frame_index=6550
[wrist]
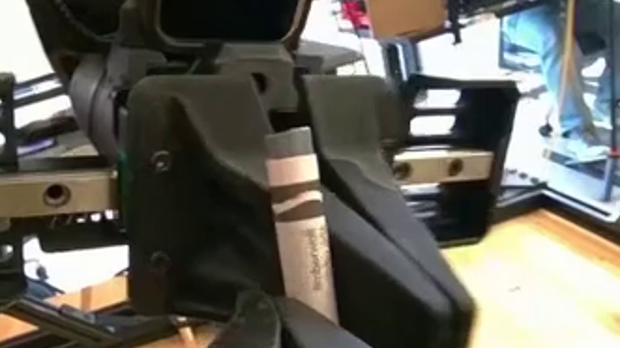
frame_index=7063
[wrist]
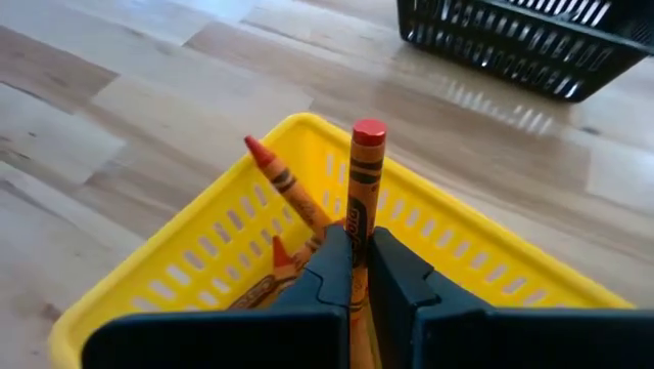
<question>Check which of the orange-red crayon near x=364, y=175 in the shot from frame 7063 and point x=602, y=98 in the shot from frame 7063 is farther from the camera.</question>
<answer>Point x=602, y=98 in the shot from frame 7063 is farther.</answer>
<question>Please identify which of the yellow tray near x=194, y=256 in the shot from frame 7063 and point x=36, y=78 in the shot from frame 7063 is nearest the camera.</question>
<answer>The yellow tray near x=194, y=256 in the shot from frame 7063 sits closer.</answer>
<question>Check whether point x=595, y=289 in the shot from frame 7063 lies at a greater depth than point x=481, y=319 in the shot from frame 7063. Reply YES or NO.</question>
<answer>YES</answer>
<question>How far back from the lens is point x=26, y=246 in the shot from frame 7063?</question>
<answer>About 0.167m from the camera.</answer>
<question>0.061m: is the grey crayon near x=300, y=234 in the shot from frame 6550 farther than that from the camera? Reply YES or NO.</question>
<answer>YES</answer>
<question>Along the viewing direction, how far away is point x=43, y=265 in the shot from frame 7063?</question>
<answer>0.163m, roughly.</answer>
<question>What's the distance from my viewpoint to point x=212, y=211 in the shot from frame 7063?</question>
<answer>Approximately 0.118m.</answer>
